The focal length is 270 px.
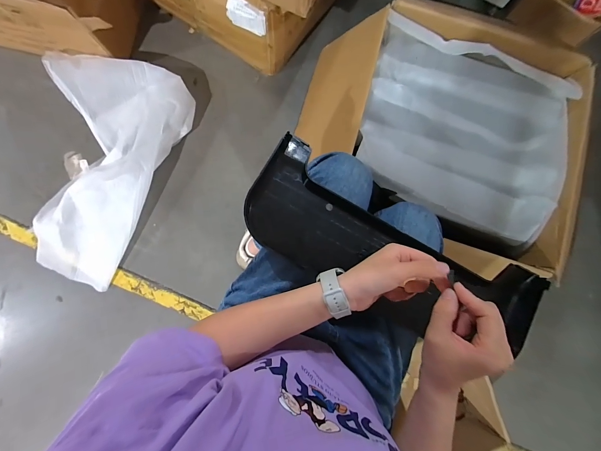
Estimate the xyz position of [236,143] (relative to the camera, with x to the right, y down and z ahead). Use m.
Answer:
(-0.209, -0.271, 0.899)

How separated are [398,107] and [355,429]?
0.72 m

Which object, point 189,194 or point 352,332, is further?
point 189,194

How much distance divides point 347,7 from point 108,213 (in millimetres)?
1095

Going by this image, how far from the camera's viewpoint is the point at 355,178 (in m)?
0.49

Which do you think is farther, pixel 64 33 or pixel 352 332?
pixel 64 33

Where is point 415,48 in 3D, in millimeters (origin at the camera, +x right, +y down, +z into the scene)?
(300, -460, 711)

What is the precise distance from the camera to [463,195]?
675 mm

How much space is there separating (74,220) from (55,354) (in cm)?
43.1

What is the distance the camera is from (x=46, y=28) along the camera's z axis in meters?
0.75

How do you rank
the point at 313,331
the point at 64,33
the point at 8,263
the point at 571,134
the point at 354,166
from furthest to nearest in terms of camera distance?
the point at 8,263
the point at 64,33
the point at 571,134
the point at 354,166
the point at 313,331

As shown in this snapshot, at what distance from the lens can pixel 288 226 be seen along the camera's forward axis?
0.47 meters

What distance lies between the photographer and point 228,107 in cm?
92.6

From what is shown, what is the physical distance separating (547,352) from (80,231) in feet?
5.01

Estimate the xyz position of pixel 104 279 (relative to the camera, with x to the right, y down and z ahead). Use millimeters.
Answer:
(-606, 166, 843)

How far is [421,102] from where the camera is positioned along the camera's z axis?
0.73 meters

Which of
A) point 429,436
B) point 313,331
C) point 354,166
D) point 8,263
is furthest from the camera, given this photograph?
point 8,263

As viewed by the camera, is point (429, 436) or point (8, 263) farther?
point (8, 263)

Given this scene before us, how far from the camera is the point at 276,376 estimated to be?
0.26 meters

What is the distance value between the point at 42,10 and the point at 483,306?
3.737 ft

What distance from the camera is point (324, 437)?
0.23 meters

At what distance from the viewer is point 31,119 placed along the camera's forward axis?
2.913 feet

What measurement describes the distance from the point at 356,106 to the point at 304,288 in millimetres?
514
